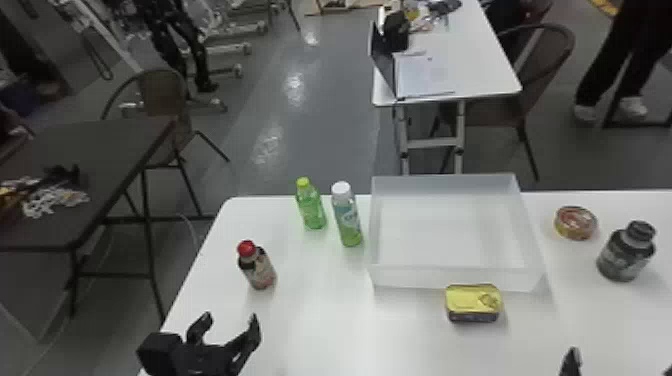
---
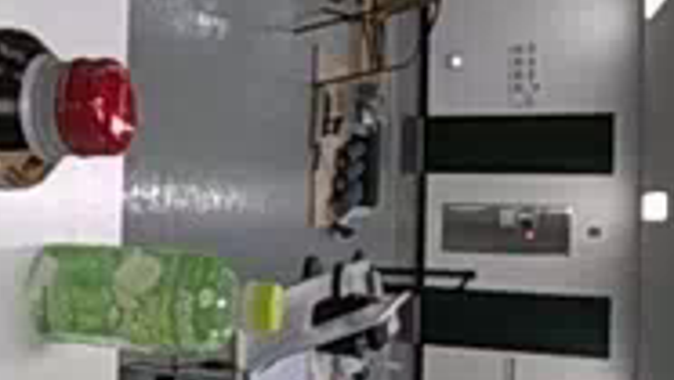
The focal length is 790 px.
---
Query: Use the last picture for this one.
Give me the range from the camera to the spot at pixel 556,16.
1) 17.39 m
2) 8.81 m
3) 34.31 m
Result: 2) 8.81 m
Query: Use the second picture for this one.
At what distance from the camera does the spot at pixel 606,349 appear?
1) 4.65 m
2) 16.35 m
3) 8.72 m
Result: 3) 8.72 m
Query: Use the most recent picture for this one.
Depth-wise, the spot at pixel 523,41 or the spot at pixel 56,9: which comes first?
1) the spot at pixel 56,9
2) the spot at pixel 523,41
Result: 1) the spot at pixel 56,9
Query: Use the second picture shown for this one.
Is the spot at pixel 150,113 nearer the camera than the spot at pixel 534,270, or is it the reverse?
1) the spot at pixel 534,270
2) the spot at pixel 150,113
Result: 2) the spot at pixel 150,113
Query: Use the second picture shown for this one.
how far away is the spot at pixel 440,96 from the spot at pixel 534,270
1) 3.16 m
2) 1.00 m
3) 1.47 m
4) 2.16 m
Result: 4) 2.16 m
